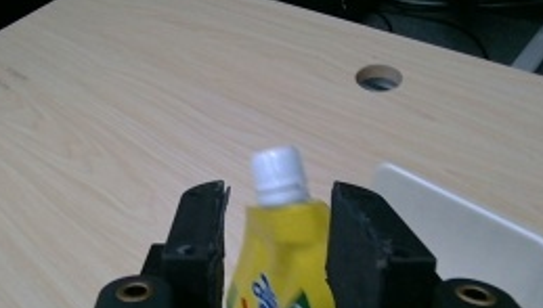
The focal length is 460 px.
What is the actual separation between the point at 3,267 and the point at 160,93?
25.5 centimetres

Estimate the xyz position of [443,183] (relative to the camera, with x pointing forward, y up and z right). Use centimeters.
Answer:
(40.9, -2.6, 14.8)

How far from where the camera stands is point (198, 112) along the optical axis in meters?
0.507

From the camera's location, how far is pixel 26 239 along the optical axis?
1.309 feet

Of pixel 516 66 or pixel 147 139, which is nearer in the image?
pixel 147 139

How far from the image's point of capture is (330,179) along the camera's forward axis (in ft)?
1.388

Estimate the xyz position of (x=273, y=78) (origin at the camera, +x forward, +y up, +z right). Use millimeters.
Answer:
(536, 87, 1)

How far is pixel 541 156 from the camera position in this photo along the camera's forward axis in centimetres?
42.1

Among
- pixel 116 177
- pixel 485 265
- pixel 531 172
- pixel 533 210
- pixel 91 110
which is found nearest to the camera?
pixel 485 265

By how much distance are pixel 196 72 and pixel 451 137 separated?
298 millimetres

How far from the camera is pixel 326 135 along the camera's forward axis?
1.519 ft

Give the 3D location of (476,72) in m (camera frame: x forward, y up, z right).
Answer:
(0.511, 0.086, 0.217)

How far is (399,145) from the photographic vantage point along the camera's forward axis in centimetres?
44.5

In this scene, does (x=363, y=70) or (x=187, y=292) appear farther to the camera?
(x=363, y=70)

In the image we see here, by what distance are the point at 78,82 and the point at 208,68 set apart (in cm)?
16.9

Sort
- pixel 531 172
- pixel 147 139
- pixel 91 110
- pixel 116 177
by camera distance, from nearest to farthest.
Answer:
1. pixel 531 172
2. pixel 116 177
3. pixel 147 139
4. pixel 91 110

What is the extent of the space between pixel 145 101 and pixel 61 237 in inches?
7.65

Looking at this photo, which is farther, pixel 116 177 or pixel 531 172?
pixel 116 177

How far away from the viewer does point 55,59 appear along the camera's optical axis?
0.615 meters

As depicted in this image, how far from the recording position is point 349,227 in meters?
0.090

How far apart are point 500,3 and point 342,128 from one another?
160.6 centimetres

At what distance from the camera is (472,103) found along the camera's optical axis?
0.476m

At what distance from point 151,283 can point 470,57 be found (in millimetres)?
534
